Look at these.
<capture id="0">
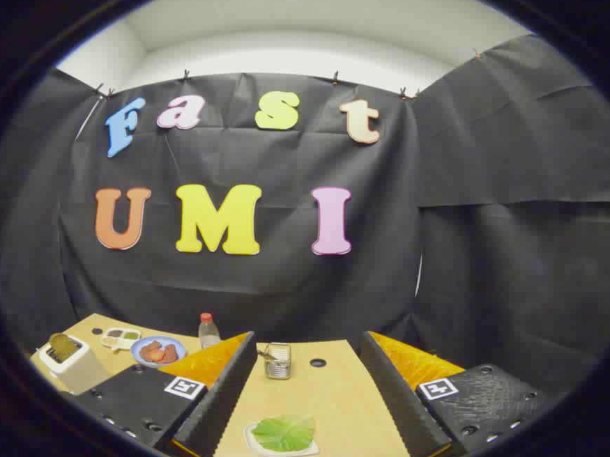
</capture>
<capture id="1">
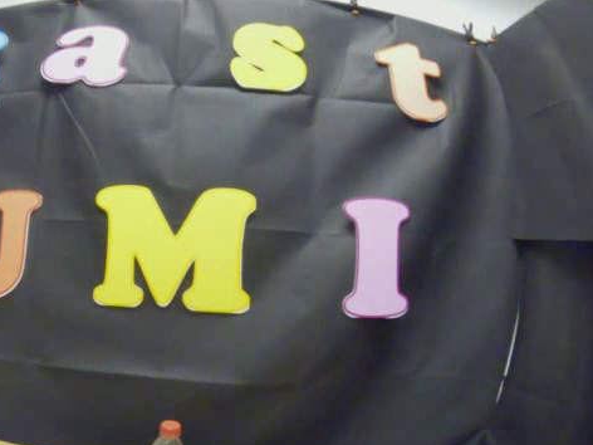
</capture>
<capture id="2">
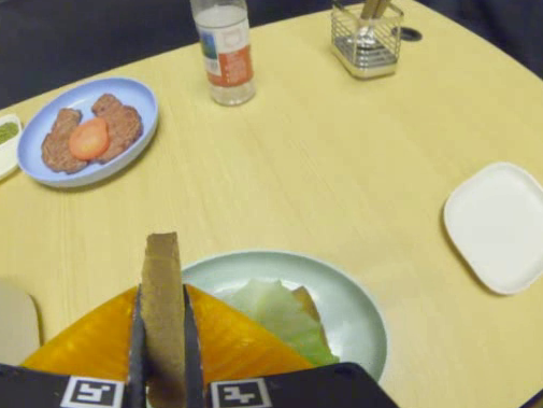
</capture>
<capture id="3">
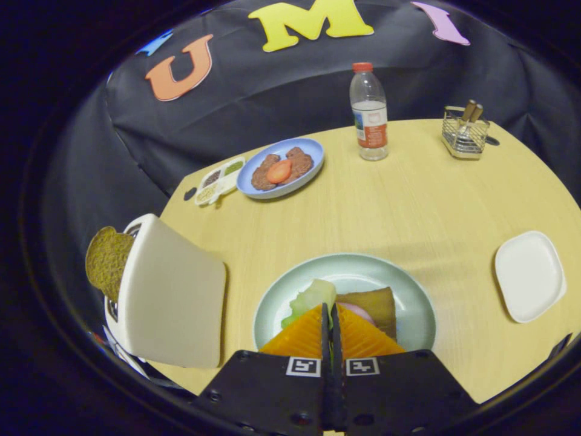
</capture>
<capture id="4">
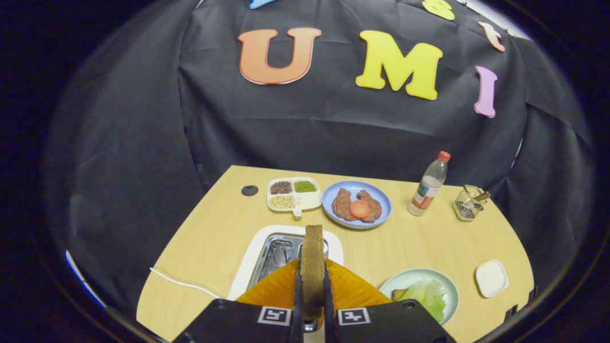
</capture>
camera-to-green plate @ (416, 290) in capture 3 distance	0.16 meters
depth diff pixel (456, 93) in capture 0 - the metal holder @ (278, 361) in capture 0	0.09 meters
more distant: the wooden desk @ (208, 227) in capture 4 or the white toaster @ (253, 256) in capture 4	the wooden desk
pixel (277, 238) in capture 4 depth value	0.23 meters
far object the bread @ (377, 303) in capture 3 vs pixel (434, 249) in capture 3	pixel (434, 249) in capture 3
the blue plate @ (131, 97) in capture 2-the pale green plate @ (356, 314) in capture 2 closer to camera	the pale green plate
